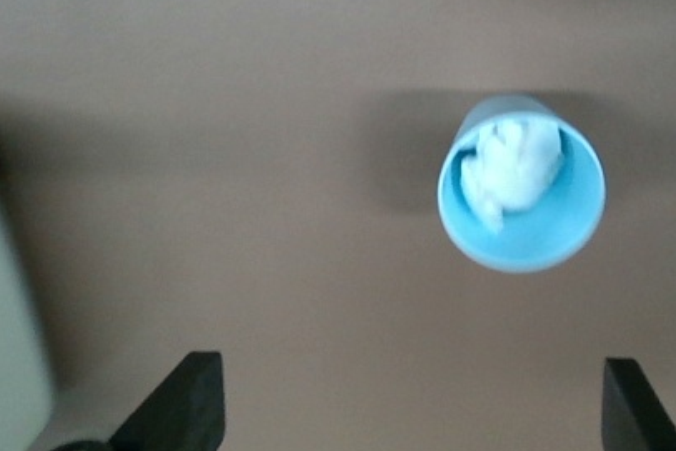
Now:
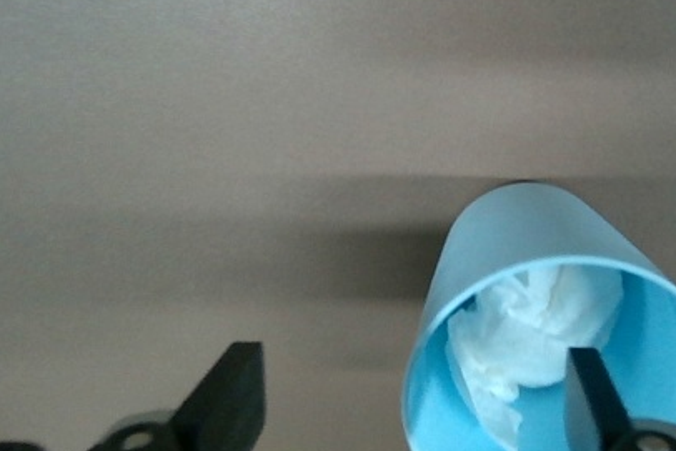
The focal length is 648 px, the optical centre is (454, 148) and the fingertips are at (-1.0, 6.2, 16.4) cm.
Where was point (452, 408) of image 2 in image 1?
[465, 213]
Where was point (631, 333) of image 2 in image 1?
[566, 175]
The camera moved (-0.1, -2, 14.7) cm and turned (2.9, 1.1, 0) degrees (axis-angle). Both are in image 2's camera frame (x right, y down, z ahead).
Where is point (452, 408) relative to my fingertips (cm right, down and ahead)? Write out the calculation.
Same point in image 1: (465, 213)
Lens distortion: small
Corrected for the turn = (465, 213) rotated by (-2.9, -1.1, 0) degrees = (453, 246)
Shift in y = 246 - 408 = -162 px
Pixels from centre = 246 - 148 = 98 px
Depth = (focal length × move down - pixels from centre × move ahead) / shift = (648 × (-2) - 98 × 14.7) / (-162) = (-1296 - 1440.6) / (-162) = -2736.6 / (-162) = 16.9 cm
Right of the camera = (x - centre x) × depth / focal length = (452 - 454) × 16.9 / 648 = -0.1 cm
Down from the camera = (y - centre y) × depth / focal length = (408 - 148) × 16.9 / 648 = 6.8 cm
Offset = (right, down, depth) - fingertips = (-0.1, 6.8, 16.9) - (-1.0, 6.2, 16.4) = (0.9, 0.6, 0.5) cm
Is that point where the fingertips would close? yes
